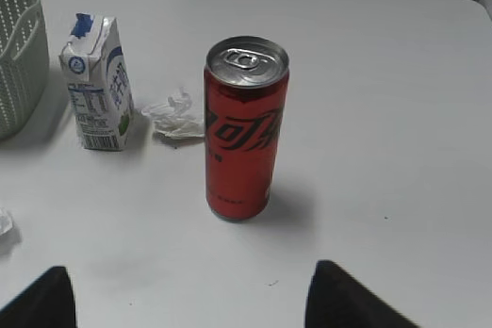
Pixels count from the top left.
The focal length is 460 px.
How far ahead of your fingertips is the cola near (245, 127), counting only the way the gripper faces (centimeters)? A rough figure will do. Something like 21 cm.
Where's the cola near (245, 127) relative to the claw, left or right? Pretty sure it's right.
